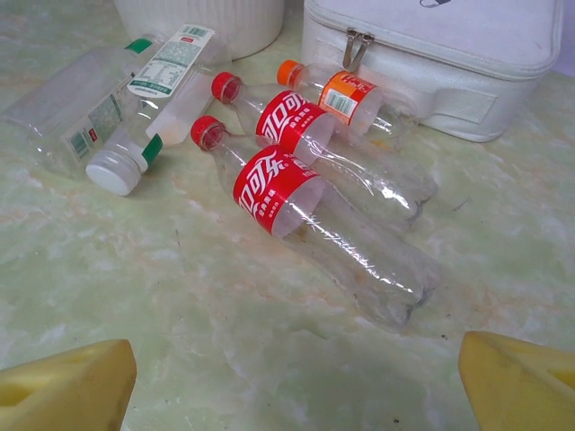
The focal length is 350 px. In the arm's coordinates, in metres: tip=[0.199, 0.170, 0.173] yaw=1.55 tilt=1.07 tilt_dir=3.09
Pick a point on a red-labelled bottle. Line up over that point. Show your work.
Red-labelled bottle: at (314, 215)
Spot straight below the gripper: (285, 422)
Error right in the image ≈ 0.020 m
Error up in the image ≈ 0.125 m
Image right, in the arm's axes = (cos(yaw), sin(yaw)) = (cos(1.55), sin(1.55)) = (0.021, 1.000)
Image up, in the arm's axes = (-sin(yaw), cos(yaw)) = (-1.000, 0.021)
Move = error right × image right + error up × image up = 0.020 × (0.021, 1.000) + 0.125 × (-1.000, 0.021) = (-0.125, 0.023) m
Goal = tip + move = (0.199, 0.170) + (-0.125, 0.023) = (0.074, 0.193) m
Distance to move = √((-0.125)² + 0.023²) = 0.127 m
Already lined up (within 0.02 m)? 0.127 ≥ 0.02, so no
